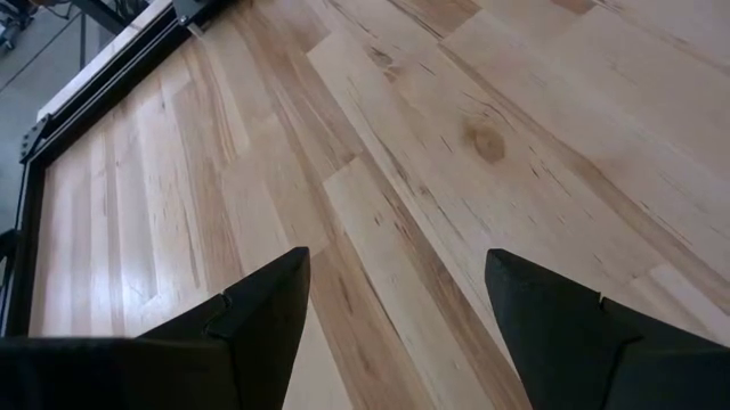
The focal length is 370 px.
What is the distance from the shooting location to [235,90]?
0.388 m

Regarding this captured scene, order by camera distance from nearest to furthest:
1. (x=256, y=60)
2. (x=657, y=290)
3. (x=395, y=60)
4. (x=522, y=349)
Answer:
1. (x=522, y=349)
2. (x=657, y=290)
3. (x=395, y=60)
4. (x=256, y=60)

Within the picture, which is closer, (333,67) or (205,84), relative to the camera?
(333,67)

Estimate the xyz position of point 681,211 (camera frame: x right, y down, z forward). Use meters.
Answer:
(0.151, 0.001, 0.176)

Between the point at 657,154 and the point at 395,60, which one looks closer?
the point at 657,154

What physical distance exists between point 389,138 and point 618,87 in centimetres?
14.4

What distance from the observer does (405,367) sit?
0.205 meters

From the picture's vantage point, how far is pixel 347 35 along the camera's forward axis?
1.115 ft

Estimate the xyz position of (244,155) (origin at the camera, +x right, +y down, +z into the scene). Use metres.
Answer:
(-0.114, -0.049, 0.340)

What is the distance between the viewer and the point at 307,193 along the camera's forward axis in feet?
0.942

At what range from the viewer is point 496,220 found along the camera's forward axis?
0.702ft

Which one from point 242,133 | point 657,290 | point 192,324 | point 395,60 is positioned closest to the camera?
point 192,324

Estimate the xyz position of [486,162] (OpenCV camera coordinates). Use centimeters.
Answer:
(7.4, -2.9, 23.1)

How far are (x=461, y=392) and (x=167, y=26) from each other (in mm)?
577

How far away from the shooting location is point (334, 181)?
0.916 ft

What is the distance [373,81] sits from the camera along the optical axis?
30.2 cm

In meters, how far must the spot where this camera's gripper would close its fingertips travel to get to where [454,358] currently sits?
0.112

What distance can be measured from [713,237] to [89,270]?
1.637 feet

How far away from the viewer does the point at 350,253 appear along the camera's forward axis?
24.9 cm

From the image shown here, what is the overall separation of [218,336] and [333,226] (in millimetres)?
205

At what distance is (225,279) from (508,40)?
0.276m

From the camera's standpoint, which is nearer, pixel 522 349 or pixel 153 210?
pixel 522 349

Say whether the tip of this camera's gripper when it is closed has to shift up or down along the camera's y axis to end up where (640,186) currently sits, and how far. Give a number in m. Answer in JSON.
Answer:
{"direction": "up", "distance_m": 0.031}

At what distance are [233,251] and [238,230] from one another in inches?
0.70

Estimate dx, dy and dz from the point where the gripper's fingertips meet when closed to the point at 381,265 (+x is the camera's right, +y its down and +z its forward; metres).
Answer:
(-0.001, 0.018, 0.126)

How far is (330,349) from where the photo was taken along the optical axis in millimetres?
230

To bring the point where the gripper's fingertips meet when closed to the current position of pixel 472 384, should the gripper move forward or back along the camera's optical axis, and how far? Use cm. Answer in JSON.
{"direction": "forward", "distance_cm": 7.8}
